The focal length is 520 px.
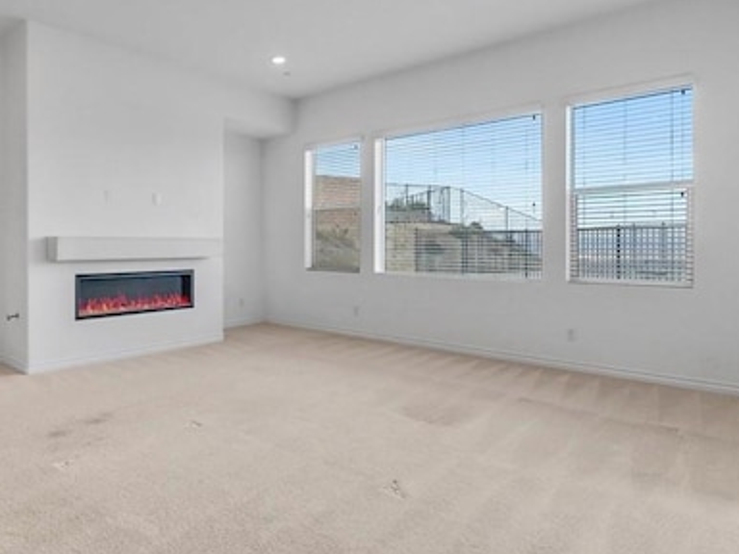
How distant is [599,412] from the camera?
12.8 ft

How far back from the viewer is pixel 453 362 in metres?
5.21

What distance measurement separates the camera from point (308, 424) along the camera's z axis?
3.32 meters

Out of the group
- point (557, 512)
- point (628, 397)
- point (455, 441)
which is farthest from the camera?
point (628, 397)

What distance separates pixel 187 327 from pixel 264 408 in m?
2.36

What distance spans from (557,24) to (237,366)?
13.6 feet

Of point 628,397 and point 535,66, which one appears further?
point 535,66

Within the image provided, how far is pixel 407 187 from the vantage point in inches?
243

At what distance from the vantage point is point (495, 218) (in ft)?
18.2

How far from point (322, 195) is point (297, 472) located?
4682 mm

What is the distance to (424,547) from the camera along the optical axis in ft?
6.83

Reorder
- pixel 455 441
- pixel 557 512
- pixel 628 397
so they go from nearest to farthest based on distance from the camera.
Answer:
pixel 557 512 < pixel 455 441 < pixel 628 397

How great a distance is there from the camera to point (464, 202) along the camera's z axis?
18.9ft

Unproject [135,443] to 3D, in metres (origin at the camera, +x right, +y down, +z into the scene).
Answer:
(-1.33, 0.94, 2.83)

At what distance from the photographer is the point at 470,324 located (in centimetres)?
561

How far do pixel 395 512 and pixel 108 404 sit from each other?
7.32ft

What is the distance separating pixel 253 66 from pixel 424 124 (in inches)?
77.7

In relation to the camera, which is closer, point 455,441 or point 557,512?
point 557,512

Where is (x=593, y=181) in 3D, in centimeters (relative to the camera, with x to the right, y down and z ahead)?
(191, -86, 500)

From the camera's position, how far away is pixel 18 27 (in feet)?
13.3

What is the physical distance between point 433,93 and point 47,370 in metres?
4.72

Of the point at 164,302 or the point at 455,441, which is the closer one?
the point at 455,441

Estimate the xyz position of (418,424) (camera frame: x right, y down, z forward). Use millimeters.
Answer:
(271, 911, 3441)
